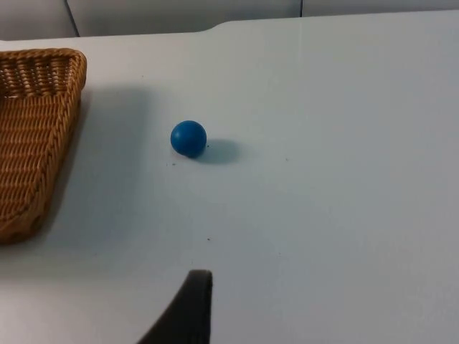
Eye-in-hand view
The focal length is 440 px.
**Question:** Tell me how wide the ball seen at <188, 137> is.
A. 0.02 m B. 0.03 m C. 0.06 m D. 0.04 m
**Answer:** D

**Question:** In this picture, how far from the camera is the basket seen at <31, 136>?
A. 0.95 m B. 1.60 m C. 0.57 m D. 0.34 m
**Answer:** C

